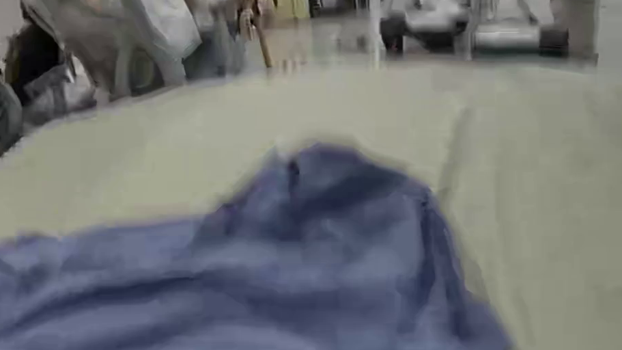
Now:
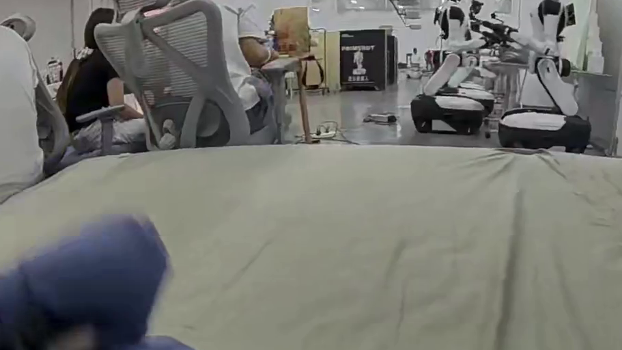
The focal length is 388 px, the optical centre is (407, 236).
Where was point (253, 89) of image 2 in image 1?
[194, 31]
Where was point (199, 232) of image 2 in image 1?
[116, 193]
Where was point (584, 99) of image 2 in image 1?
[562, 11]
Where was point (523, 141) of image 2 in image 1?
[496, 54]
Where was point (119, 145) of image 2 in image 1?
[72, 108]
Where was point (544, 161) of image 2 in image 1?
[504, 72]
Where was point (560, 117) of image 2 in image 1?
[534, 27]
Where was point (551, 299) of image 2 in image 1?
[479, 238]
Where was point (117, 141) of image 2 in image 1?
[70, 105]
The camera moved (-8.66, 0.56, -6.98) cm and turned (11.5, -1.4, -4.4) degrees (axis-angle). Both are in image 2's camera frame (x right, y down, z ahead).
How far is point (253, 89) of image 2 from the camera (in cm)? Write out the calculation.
Match in image 1: (194, 31)
Lens distortion: too large to triangulate
Estimated depth ≈ 132.8 cm
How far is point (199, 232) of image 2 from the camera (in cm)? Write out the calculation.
Match in image 1: (116, 193)
Lens distortion: too large to triangulate
Estimated depth ≈ 54.4 cm
